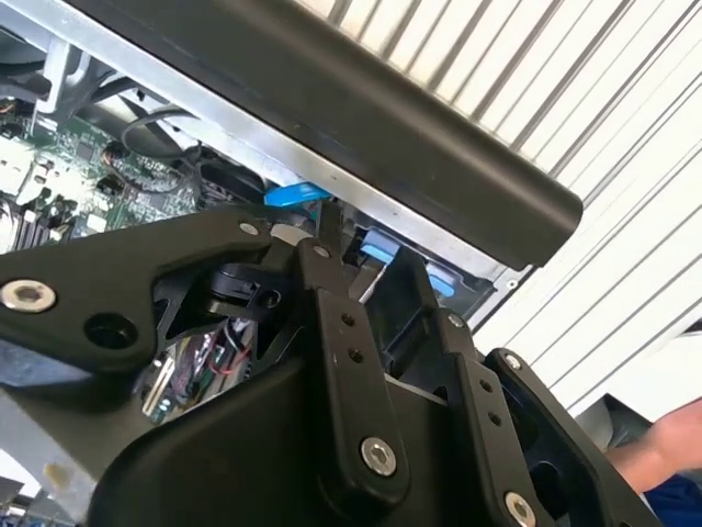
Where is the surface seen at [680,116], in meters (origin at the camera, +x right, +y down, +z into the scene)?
(0.237, -0.103, 0.307)

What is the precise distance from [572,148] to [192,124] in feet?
0.87

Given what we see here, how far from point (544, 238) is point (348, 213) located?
82mm

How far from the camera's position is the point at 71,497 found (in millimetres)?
61

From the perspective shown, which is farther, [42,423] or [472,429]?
[472,429]

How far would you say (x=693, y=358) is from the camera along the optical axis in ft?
1.83

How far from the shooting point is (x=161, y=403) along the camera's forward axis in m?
0.43

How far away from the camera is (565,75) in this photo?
29.7cm

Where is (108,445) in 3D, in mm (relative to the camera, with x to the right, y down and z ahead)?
(-36, 27, 64)

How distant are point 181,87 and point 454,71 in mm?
209

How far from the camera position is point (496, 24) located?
28.2 cm

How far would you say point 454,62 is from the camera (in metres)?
0.29

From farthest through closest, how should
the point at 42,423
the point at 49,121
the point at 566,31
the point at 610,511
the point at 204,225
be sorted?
the point at 566,31 → the point at 49,121 → the point at 204,225 → the point at 610,511 → the point at 42,423

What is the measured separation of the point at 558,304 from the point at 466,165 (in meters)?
0.28

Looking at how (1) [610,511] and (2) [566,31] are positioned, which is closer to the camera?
(1) [610,511]

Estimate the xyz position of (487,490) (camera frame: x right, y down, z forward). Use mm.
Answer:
(23, 37, 71)

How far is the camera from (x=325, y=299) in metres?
0.10

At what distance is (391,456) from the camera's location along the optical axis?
0.220 ft

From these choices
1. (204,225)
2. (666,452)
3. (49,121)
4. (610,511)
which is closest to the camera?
(610,511)

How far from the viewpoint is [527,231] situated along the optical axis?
0.17m

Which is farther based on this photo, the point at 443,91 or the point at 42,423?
the point at 443,91

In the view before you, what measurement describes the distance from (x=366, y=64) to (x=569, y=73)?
0.701 ft
